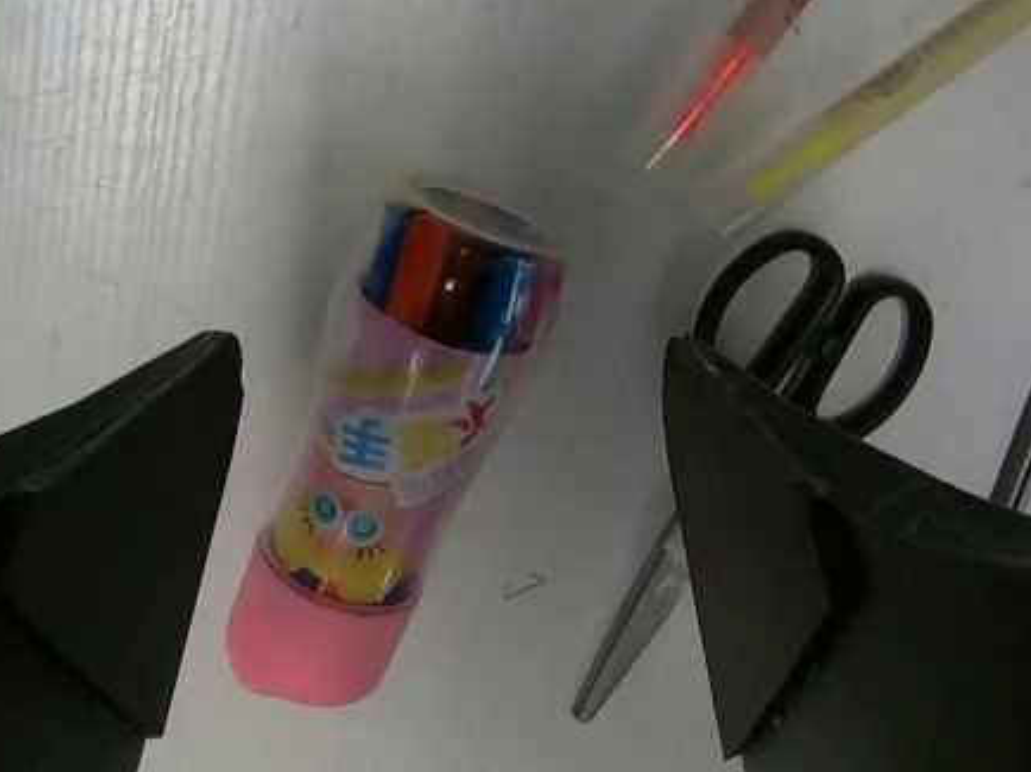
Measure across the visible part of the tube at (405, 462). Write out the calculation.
Real size ~ 3.6 cm
Endpoints: (317, 420), (465, 491)
Size in the image = sqrt((465 - 317)**2 + (491 - 420)**2) = 164 px
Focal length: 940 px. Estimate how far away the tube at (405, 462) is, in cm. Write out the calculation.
Depth = focal length * real size / size in the image = 940 * 3.6 / 164 = 20.6 cm
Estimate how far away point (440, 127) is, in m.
0.23
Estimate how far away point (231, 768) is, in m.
0.27
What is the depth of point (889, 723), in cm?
6.7
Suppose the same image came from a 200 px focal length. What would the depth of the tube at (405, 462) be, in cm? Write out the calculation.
Depth = focal length * real size / size in the image = 200 * 3.6 / 164 = 4.4 cm
